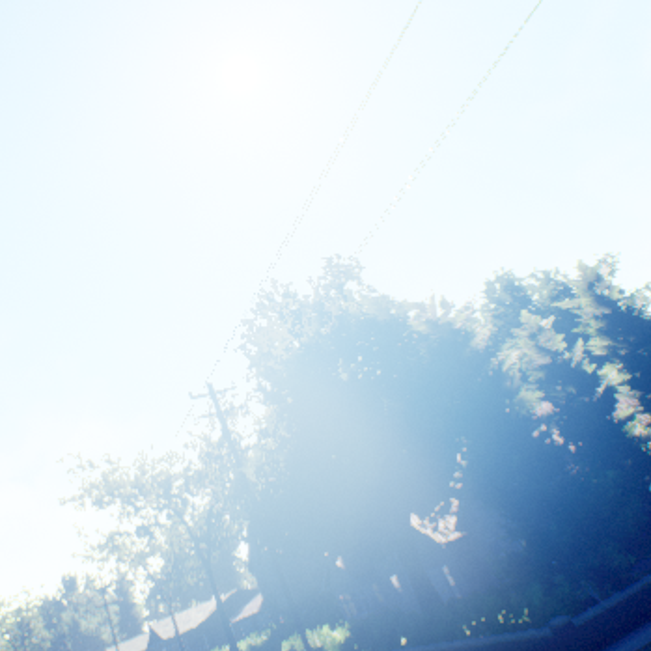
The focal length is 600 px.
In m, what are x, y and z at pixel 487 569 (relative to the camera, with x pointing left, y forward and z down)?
(-7.67, 32.09, 12.21)

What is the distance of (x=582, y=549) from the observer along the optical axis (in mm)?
18209

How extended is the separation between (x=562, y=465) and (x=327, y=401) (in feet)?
23.5

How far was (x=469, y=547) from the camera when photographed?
32898 mm

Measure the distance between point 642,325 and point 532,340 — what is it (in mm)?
4600

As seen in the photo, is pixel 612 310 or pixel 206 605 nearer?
pixel 612 310

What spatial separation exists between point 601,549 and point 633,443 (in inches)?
208

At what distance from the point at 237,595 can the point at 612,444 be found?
66.6 m

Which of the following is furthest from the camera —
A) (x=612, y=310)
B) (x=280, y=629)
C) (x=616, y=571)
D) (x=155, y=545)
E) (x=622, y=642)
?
(x=155, y=545)

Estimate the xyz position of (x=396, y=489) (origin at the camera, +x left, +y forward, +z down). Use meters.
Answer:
(-2.37, 23.31, 6.14)

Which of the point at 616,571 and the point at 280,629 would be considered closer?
the point at 616,571

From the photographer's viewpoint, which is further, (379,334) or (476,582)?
(476,582)

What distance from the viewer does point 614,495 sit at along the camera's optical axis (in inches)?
750

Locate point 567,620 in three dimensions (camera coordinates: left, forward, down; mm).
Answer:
(-5604, 15847, 7097)

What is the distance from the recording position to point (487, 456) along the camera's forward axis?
63.4 feet

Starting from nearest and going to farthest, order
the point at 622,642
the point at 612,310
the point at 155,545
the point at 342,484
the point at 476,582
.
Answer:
the point at 622,642, the point at 342,484, the point at 612,310, the point at 476,582, the point at 155,545

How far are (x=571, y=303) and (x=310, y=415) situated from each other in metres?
12.6

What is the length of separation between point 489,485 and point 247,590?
6664 cm

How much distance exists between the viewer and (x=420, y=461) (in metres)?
22.3

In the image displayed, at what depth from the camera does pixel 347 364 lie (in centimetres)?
2340

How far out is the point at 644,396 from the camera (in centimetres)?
2505

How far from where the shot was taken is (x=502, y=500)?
18.7 m

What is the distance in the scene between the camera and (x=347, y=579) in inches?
1623
